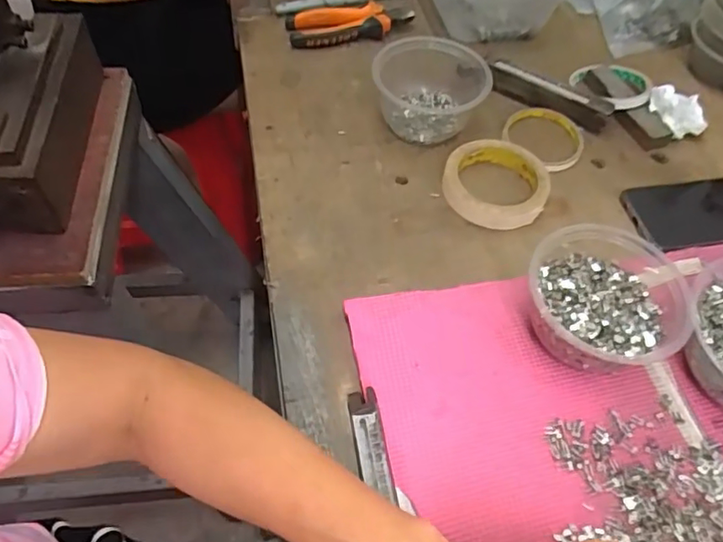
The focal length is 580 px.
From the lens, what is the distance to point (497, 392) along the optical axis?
0.429 metres

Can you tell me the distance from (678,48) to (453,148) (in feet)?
1.142

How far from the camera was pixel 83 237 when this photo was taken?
54.3 cm

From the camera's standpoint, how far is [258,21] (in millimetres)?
671

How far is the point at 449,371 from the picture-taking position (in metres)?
0.436

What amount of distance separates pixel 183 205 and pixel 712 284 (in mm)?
666

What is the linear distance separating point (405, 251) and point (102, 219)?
31.6 cm

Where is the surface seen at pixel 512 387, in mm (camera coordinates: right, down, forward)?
(113, 87, 431)

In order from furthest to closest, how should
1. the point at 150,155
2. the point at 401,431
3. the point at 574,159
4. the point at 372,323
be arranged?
the point at 150,155
the point at 574,159
the point at 372,323
the point at 401,431

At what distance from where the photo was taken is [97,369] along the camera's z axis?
0.332 m

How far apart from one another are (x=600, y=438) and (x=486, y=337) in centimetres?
10.7

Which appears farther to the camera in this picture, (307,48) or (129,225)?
(129,225)

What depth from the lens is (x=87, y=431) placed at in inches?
12.37

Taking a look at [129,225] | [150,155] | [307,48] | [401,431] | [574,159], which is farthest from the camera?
[129,225]

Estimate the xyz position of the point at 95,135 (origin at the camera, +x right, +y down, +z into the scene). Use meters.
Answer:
(-0.284, -0.144, 0.614)

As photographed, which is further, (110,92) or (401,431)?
(110,92)

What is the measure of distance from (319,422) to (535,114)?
0.401 metres

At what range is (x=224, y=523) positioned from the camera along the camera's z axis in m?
1.022

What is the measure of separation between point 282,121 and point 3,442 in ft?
1.338

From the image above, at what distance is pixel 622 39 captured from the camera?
0.695 m

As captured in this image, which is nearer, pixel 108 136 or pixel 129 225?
pixel 108 136

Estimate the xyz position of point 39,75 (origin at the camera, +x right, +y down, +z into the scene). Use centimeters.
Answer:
(-30.3, -18.4, 54.2)

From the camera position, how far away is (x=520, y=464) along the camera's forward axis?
0.401 metres
